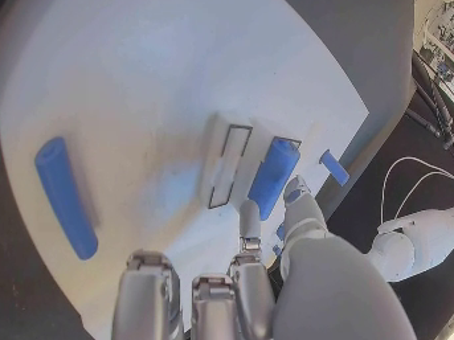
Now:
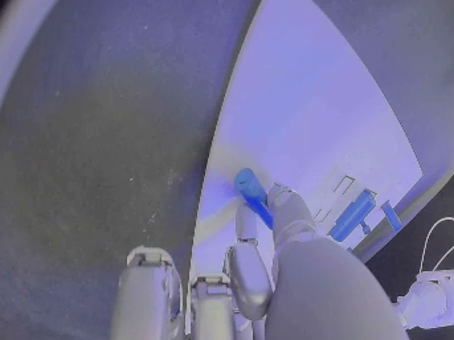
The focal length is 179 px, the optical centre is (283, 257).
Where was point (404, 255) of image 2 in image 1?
[362, 207]
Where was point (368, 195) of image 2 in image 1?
[285, 150]
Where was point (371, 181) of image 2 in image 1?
[294, 132]
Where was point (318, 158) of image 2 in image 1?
[177, 121]
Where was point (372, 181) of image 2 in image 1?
[296, 132]
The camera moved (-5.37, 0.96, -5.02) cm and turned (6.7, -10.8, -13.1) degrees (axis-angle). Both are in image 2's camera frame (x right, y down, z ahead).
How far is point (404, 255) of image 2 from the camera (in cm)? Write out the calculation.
Same point in image 1: (362, 207)
Lens distortion: too large to triangulate
Depth ≈ 68.8 cm
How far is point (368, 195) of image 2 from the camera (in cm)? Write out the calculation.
Same point in image 1: (285, 150)
Lens distortion: too large to triangulate
Depth ≈ 17.4 cm
